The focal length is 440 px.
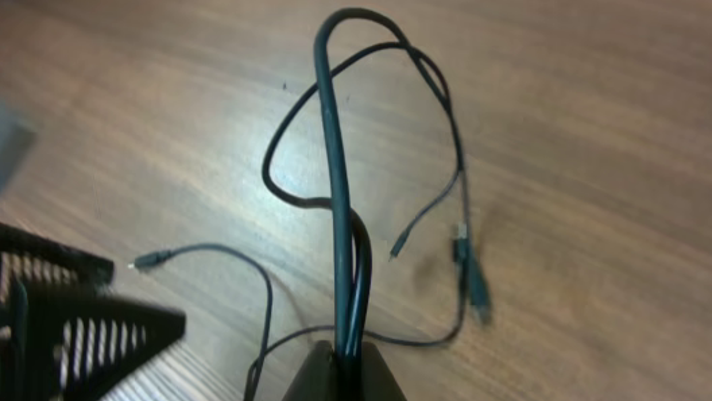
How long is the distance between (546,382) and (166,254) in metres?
0.342

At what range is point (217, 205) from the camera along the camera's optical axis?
1.385ft

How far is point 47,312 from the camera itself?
0.150 meters

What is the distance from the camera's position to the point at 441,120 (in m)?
0.401

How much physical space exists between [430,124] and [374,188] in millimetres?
79

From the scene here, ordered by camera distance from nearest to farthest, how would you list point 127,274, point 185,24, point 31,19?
point 127,274 < point 185,24 < point 31,19

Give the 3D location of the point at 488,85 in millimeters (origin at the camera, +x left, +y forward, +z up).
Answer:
(-121, 402, 105)

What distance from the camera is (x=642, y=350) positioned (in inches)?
12.19

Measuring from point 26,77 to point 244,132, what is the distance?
33.6 cm

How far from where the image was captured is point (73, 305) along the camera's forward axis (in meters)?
0.159

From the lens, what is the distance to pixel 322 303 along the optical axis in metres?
0.369

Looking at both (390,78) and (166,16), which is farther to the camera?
(166,16)

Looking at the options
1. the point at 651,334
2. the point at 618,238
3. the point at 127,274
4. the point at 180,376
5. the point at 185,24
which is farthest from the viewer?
the point at 185,24

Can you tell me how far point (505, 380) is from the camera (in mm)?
322

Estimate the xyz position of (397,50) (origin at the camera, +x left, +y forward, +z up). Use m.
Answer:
(-0.041, 0.436, 0.149)

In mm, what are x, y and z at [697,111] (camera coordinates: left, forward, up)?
(-275, 355, 72)

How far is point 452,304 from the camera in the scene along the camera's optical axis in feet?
1.139

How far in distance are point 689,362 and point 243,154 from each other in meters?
0.398

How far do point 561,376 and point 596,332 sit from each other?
0.041m

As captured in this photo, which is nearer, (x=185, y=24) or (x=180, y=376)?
(x=180, y=376)

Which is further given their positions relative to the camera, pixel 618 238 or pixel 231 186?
pixel 231 186

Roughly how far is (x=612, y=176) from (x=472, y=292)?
0.481 ft

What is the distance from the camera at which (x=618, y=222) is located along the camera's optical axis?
341 mm
